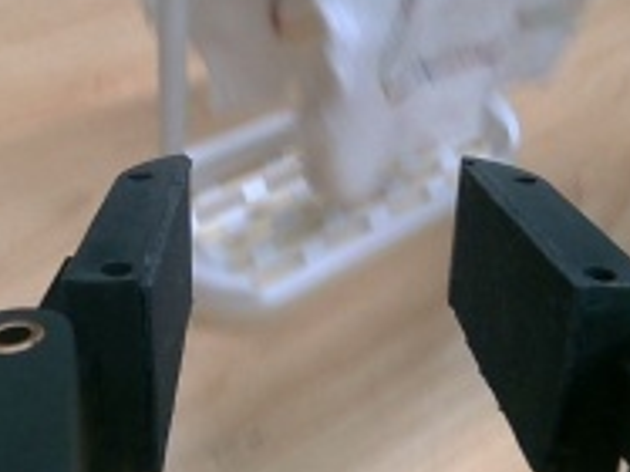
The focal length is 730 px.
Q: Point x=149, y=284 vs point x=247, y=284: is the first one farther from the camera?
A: nope
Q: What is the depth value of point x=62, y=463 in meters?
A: 0.053 m
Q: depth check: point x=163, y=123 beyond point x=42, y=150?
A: nope
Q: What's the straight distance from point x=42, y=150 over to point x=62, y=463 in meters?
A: 0.259 m
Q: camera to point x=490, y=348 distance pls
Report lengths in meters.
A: 0.095 m
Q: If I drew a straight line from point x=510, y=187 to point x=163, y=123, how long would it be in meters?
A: 0.128 m
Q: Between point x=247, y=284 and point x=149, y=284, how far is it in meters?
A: 0.162 m
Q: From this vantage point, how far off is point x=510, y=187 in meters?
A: 0.094 m
